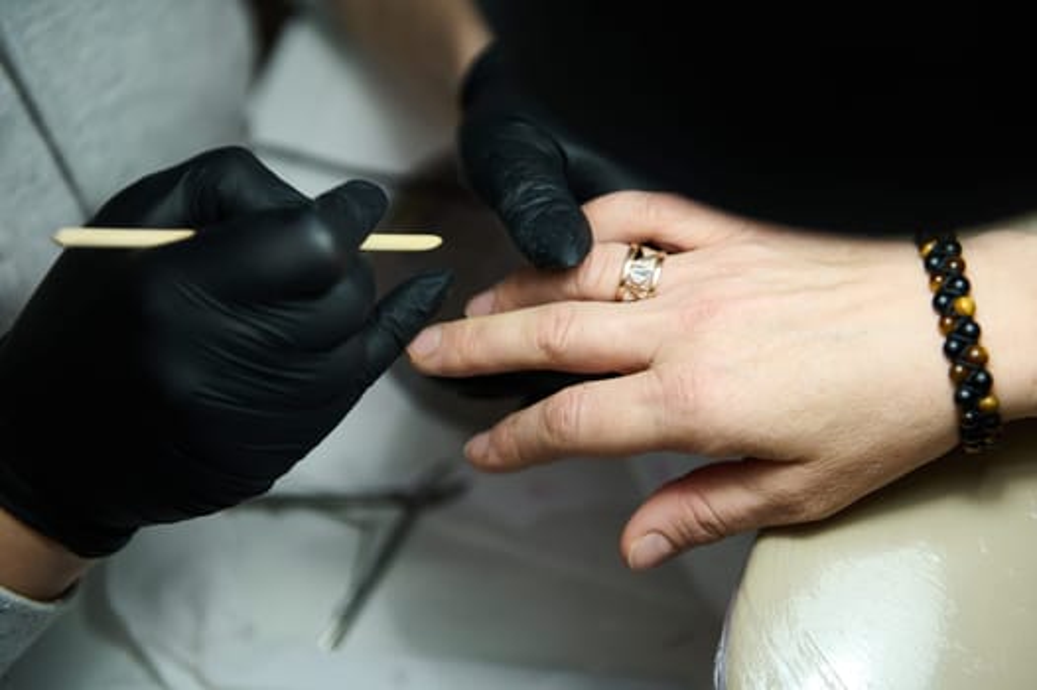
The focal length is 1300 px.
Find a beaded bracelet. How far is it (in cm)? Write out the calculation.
Position in the image: (961, 342)
Endpoints: (937, 235), (986, 448)
Span in the image = √((986 − 937)² + (448 − 235)²) = 219 px
True span ≈ 6.3 cm
Depth = focal length × true span / span in the image = 1300 × 6.3 / 219 = 37.4 cm
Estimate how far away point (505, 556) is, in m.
0.543
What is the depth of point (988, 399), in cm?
37.0
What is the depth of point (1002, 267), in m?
0.385
